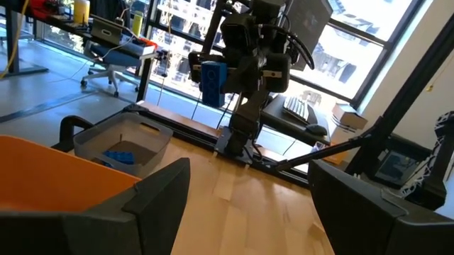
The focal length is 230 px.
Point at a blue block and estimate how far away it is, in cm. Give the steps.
Pixel: (215, 69)
Endpoints: (213, 106), (214, 61)
Apparent size = sqrt((214 - 213)^2 + (106 - 61)^2) = 45 px
Real size: about 7.1 cm
Distance = focal length * real size / apparent size = 230 * 7.1 / 45 = 36.3 cm
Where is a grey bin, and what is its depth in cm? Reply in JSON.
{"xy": [128, 133], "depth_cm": 62.2}
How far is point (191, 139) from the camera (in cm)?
73.9
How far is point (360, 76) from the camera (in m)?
3.435
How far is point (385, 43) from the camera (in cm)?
321.4
